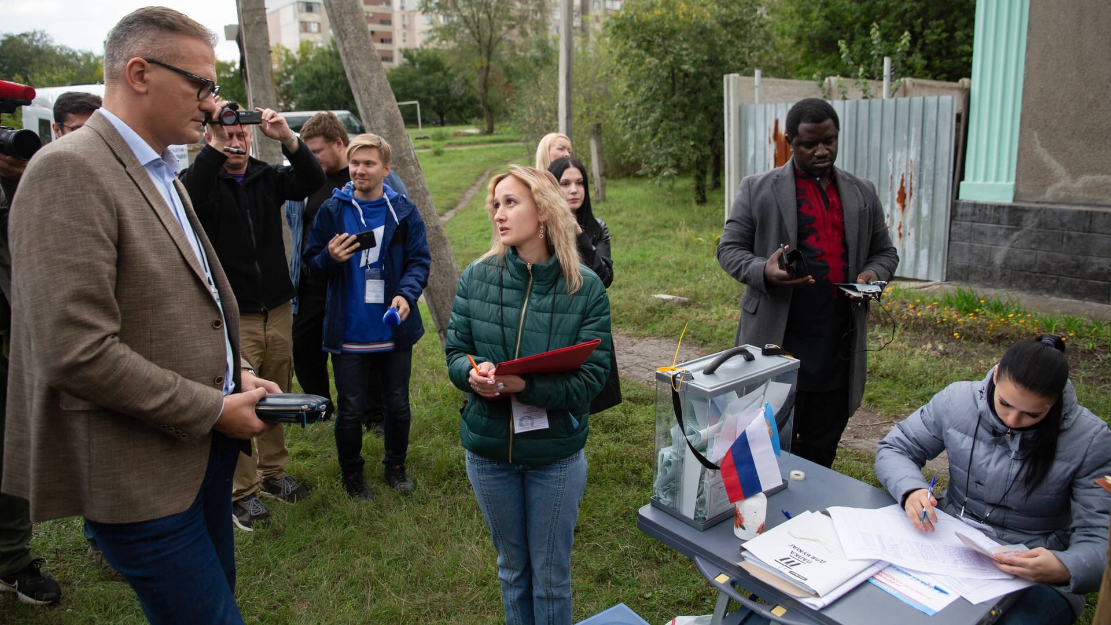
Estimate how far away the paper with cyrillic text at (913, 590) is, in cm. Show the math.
Edge pixels: (868, 579), (958, 597)
Real span ~ 24.3 cm
Span in pixels = sqrt((958 - 868)**2 + (597 - 579)**2) = 92 px
Focal length ~ 730 px
Distance from the camera = focal length * real span / span in pixels = 730 * 24.3 / 92 = 192.8 cm
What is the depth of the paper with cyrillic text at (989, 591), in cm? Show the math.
Edge pixels: (936, 581), (1034, 584)
Real span ~ 26.3 cm
Span in pixels = sqrt((1034 - 936)**2 + (584 - 581)**2) = 98 px
Distance from the camera = focal length * real span / span in pixels = 730 * 26.3 / 98 = 195.9 cm
